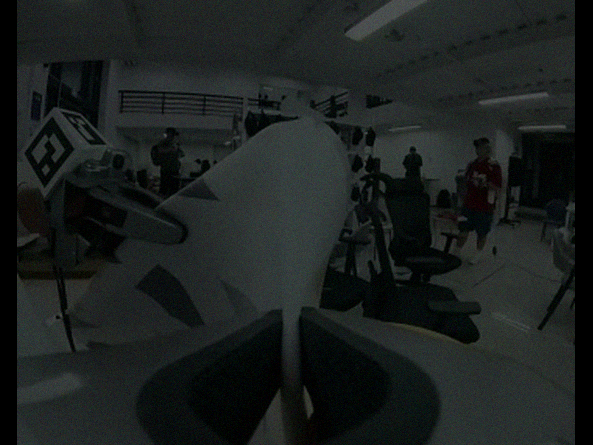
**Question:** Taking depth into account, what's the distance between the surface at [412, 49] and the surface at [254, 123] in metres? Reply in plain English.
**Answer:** Best guess: 2.21 metres.

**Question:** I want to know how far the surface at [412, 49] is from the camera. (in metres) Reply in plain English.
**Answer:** The camera is 2.33 metres from the surface at [412, 49].

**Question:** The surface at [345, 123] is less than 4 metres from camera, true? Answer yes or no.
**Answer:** yes

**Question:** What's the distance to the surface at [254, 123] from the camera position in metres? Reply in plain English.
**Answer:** It's about 2.35 metres away.

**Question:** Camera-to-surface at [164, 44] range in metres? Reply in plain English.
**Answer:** Roughly 2.18 metres.

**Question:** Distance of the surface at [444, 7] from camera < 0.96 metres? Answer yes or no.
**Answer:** no

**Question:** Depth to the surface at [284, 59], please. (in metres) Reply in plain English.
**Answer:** Close to 2.63 metres.

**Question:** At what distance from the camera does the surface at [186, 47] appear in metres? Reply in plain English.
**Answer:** About 2.32 metres.

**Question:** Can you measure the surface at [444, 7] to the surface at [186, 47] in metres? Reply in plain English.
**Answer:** About 2.92 metres.

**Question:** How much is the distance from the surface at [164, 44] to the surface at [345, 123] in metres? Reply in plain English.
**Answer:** Estimated: 2.54 metres.

